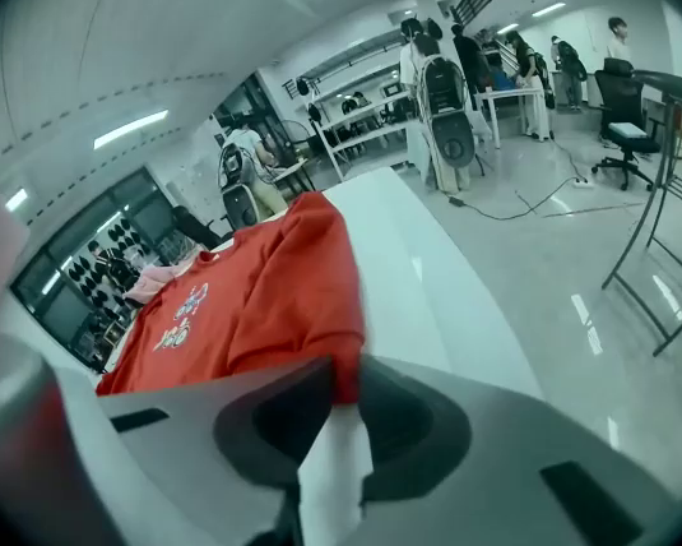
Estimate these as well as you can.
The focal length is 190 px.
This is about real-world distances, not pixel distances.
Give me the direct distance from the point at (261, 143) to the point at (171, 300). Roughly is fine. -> 175 cm
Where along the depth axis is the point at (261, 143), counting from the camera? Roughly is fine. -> 152 cm
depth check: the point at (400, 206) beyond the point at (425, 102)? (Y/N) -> N
